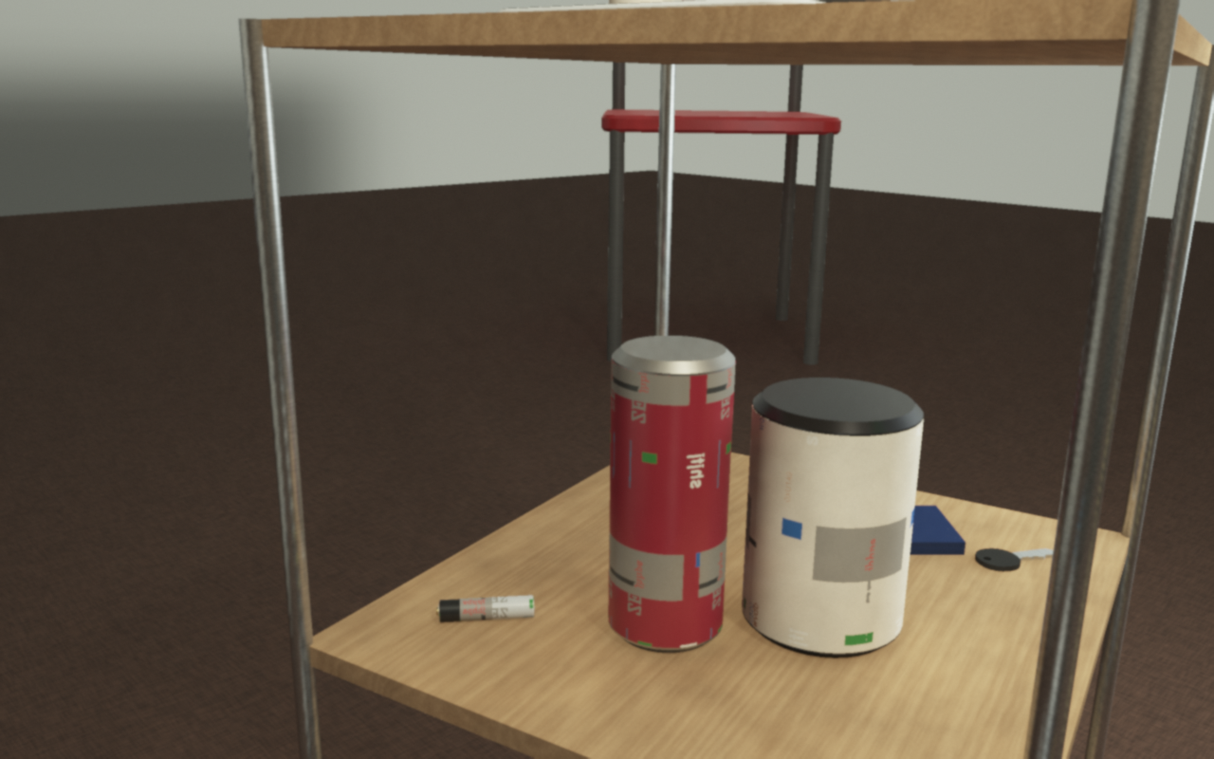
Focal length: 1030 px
The distance of the key seen at column 1008, row 558 from the can seen at column 830, row 514 is about 17.0 centimeters.
Of the key seen at column 1008, row 558 and the can seen at column 830, row 514, the camera is closer to the can.
The camera's distance to the battery seen at column 486, row 608 comes out to 47.8 centimeters.
Between the spot at pixel column 303, row 522 and the spot at pixel column 22, row 616, the lens is nearest to the spot at pixel column 303, row 522.
Between the spot at pixel column 22, row 616 and the battery seen at column 486, row 608, the distance is 77.0 centimeters.
The camera is separated from the spot at pixel column 1100, row 733 by 61.5 centimeters.
Measured from the camera, the spot at pixel column 362, row 445 is 151.5 centimeters away.
